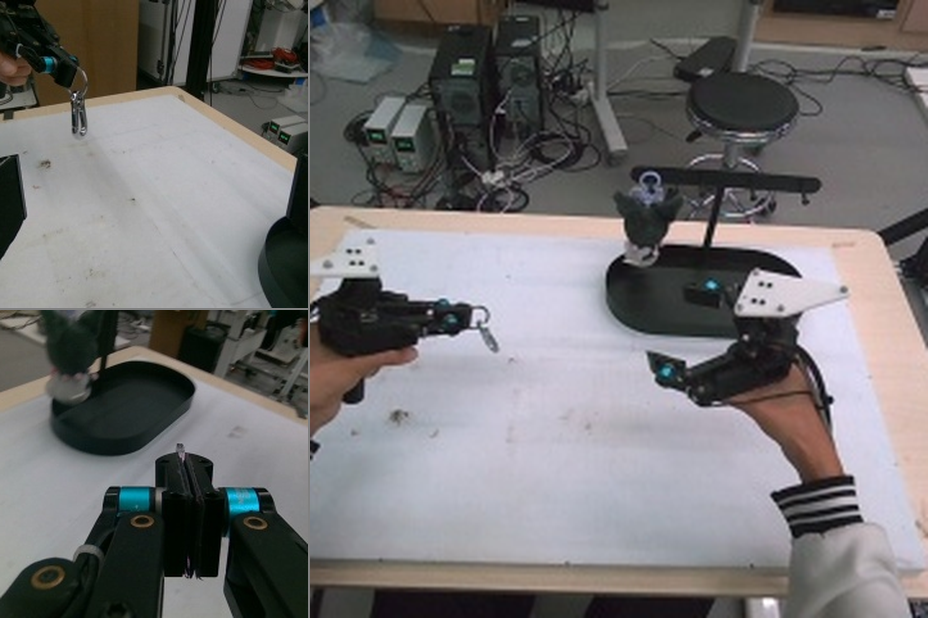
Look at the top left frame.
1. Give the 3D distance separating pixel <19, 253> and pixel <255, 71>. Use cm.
273.9 centimetres
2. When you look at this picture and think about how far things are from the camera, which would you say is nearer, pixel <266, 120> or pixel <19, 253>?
pixel <19, 253>
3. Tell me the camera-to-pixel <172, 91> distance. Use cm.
76.3 centimetres
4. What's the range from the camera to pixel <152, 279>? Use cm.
27.6 centimetres
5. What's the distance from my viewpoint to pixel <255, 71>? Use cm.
265.5 centimetres
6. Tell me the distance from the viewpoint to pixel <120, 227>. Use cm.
32.7 centimetres
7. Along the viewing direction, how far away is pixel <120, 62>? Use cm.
200.0 centimetres
